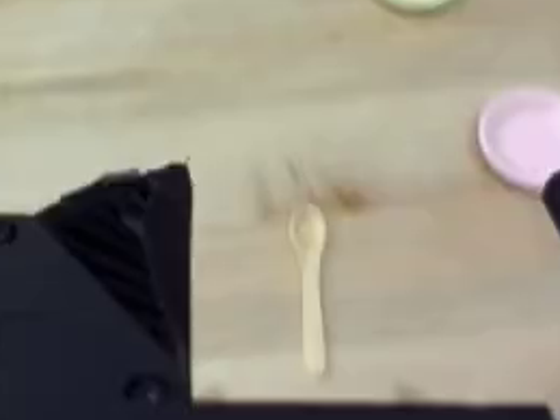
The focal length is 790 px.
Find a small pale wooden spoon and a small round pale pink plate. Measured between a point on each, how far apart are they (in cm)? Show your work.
Small pale wooden spoon: at (308, 230), depth ≈ 52.9 cm
Small round pale pink plate: at (537, 135), depth ≈ 55.0 cm
Offset across the image ≈ 17.5 cm
Depth offset = 55.0 - 52.9 = 2.1 cm
Total distance = √(offset across the image² + depth offset²) = √(17.5² + 2.1²) = 17.6 cm
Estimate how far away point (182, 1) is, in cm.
63.5
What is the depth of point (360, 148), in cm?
55.9
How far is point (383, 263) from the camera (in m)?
0.52
